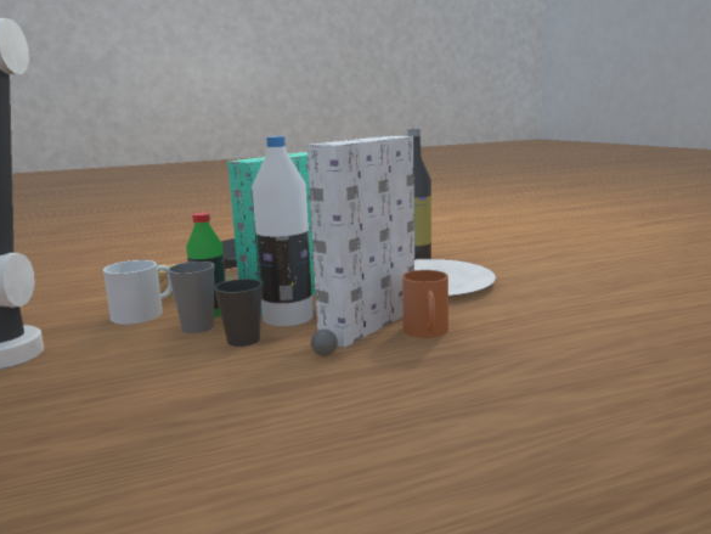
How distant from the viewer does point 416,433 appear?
664 millimetres

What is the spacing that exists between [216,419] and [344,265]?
0.289 m

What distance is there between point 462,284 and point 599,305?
26.0 centimetres

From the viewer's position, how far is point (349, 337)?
91.1cm

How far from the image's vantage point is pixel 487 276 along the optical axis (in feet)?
3.902

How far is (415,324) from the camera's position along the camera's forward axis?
0.930 metres

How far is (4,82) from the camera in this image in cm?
88.3

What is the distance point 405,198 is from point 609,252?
2.176 ft

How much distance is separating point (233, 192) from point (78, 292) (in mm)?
459

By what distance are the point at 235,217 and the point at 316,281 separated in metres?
0.233

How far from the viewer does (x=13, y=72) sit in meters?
0.886

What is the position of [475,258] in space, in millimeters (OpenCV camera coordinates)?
(281, -20, 1386)

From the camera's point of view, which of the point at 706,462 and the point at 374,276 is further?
the point at 374,276

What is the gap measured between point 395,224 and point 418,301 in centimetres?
13.7

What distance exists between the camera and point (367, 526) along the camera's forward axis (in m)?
0.522

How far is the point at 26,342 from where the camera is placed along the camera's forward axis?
2.921 feet

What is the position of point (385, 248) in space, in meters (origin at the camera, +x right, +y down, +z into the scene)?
(0.049, -0.030, 0.957)

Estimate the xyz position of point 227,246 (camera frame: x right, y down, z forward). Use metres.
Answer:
(-0.315, -0.051, 1.469)

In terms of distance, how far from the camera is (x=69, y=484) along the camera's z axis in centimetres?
59.7

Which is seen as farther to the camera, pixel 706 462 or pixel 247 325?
pixel 247 325
